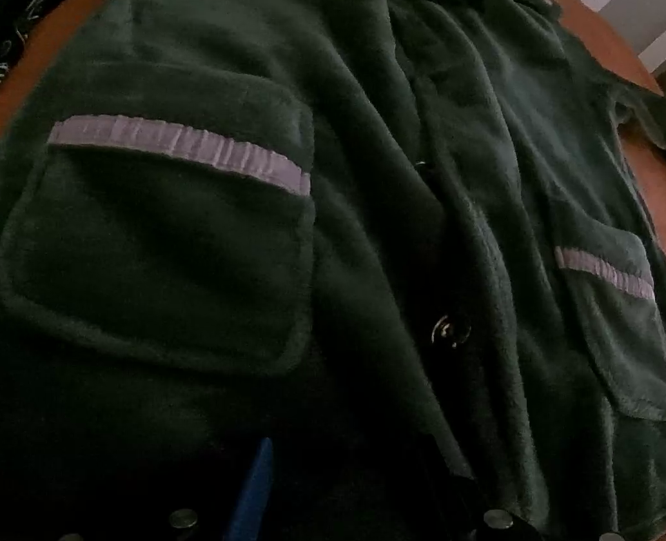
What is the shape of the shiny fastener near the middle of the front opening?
Round
I need to know which of the jacket @ [318, 212] and the surface at [583, 275] is farther from the camera.
the surface at [583, 275]
Distance from camera: which is greater, the surface at [169, 342] or the surface at [351, 215]?
the surface at [351, 215]
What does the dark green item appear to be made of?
It appears to be made of a soft, fleecy fabric.
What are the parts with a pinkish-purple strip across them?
Pockets
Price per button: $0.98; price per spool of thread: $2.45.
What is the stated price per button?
The stated price per button is $0.98.
